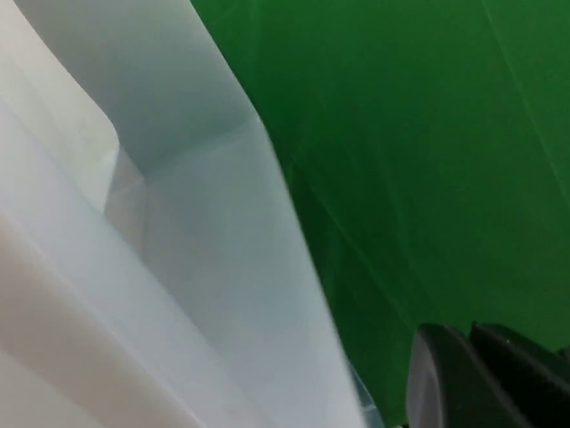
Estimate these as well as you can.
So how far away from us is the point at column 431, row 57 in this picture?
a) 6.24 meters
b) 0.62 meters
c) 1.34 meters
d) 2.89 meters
b
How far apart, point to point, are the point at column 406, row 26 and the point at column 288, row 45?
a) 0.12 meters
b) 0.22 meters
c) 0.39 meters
a
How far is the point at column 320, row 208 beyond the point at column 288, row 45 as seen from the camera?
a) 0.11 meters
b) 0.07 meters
a
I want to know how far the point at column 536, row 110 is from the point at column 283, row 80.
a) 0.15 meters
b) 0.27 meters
b
